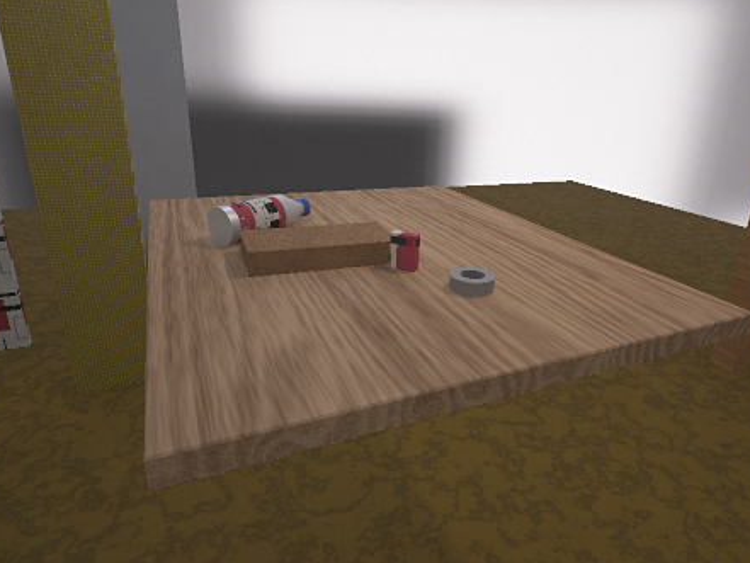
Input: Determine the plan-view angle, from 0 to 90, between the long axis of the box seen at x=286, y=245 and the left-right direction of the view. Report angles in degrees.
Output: about 18 degrees
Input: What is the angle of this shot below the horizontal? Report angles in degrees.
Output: about 22 degrees
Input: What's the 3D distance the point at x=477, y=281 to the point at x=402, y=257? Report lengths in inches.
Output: about 5 inches
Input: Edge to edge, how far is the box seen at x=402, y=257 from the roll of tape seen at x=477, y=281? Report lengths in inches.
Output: about 2 inches
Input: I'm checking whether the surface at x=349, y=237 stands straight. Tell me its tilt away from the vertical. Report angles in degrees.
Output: about 88 degrees
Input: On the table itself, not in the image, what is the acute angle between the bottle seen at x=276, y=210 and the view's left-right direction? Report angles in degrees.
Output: about 51 degrees
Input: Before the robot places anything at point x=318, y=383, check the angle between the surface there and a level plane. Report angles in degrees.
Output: about 0 degrees
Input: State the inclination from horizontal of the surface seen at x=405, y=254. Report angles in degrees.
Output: about 89 degrees
